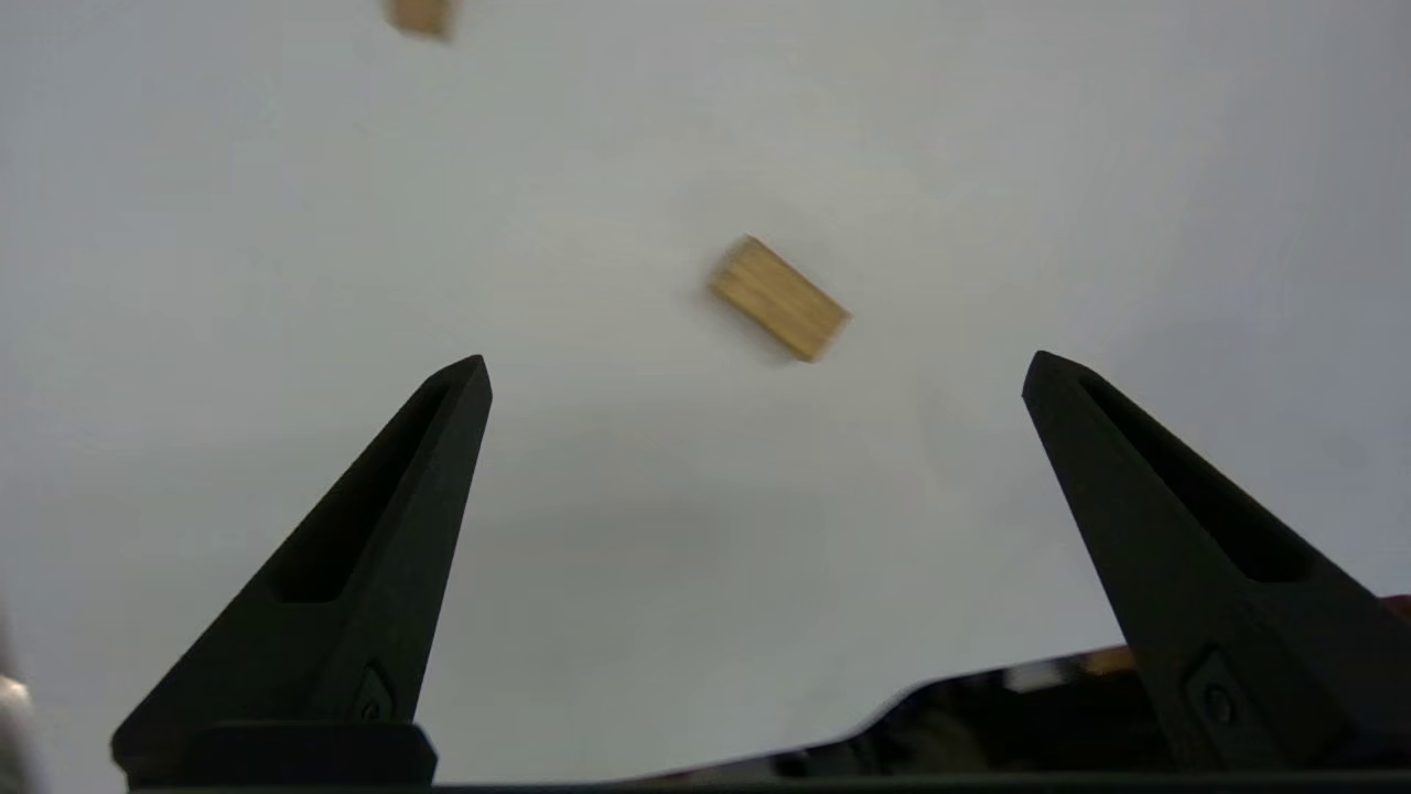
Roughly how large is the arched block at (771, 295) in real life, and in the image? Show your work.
Actual size ≈ 6.4 cm
Edge pixels: (723, 257), (832, 343)
Size in pixels = √((832 - 723)² + (343 - 257)²) = 139 px
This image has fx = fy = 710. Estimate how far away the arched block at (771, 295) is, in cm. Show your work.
Depth = focal length · actual size / size in pixels = 710 · 6.4 / 139 = 32.7 cm
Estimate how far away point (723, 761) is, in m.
0.382
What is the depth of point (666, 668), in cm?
37.2
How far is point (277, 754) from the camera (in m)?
0.058
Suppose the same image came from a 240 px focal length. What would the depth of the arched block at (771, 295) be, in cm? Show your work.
Depth = focal length · actual size / size in pixels = 240 · 6.4 / 139 = 11.1 cm
